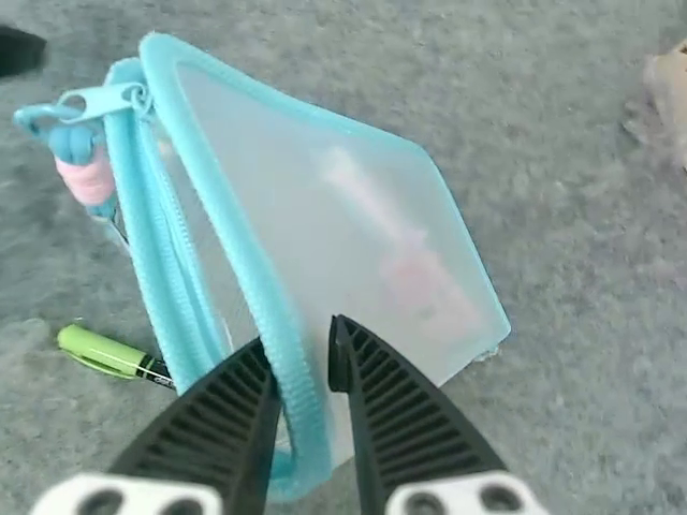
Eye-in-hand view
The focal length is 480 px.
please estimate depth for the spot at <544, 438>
10.7 inches.
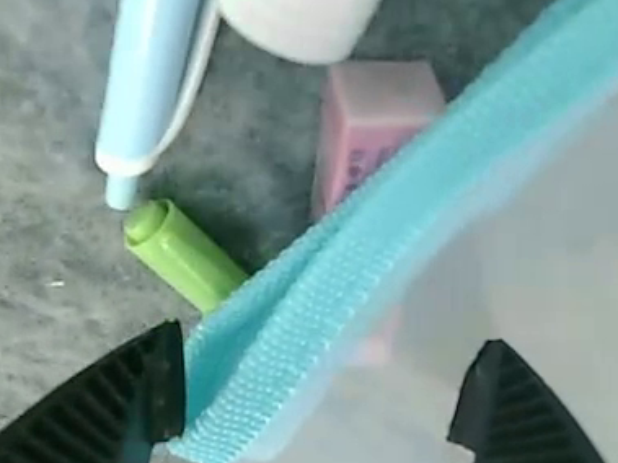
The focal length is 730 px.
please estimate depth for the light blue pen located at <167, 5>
3.8 inches.
